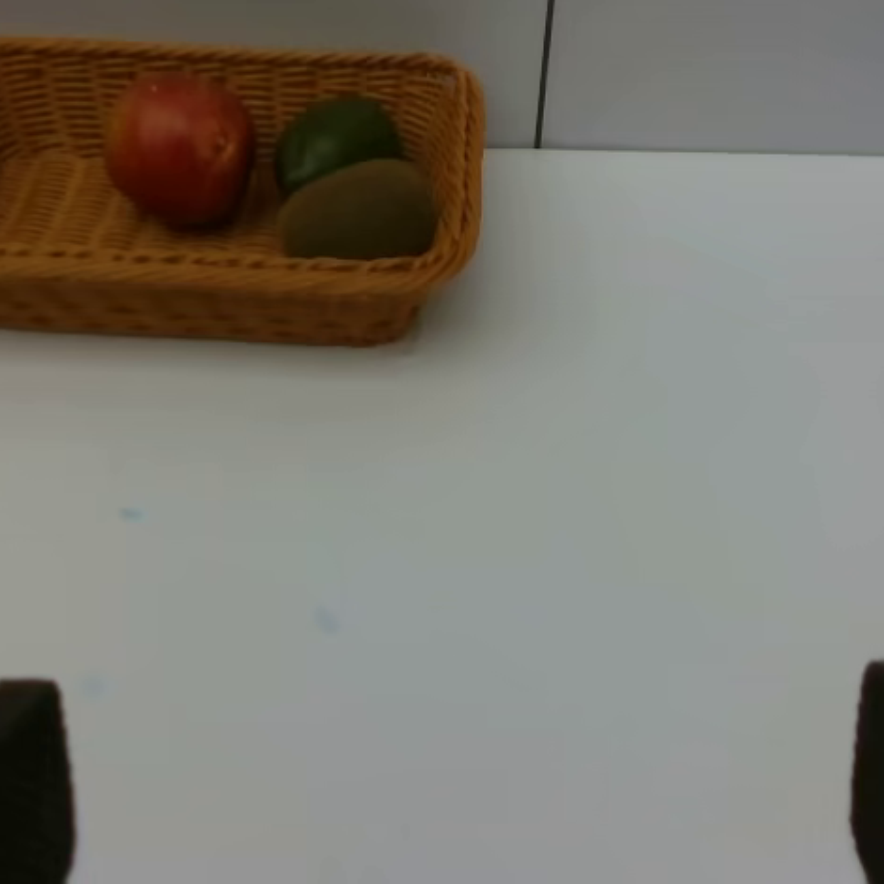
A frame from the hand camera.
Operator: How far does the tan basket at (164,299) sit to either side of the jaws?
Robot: 4.9 in left
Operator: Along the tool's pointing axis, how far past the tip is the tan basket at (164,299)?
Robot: about 16.5 in
